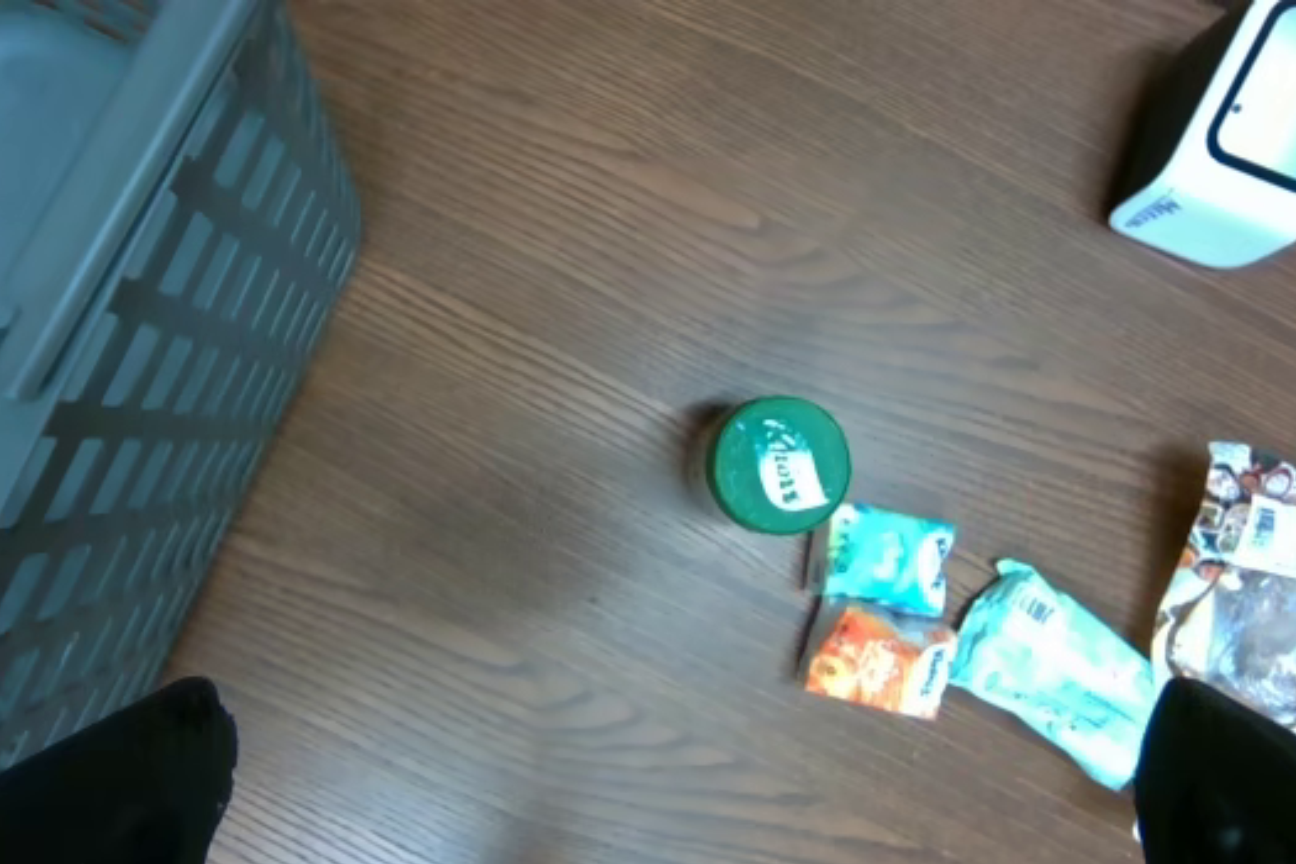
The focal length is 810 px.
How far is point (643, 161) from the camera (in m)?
0.46
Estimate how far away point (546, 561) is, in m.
0.45
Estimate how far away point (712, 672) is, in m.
0.45
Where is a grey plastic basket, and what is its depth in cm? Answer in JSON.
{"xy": [102, 201], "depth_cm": 16.4}
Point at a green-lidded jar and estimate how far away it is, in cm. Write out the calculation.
Position in the image: (771, 465)
Opposite edges: (720, 510), (833, 419)
Size in the image = √((833 - 720)² + (510 - 419)²) = 145 px
Real size ≈ 6.8 cm
Depth = focal length × real size / size in the image = 810 × 6.8 / 145 = 38.0 cm
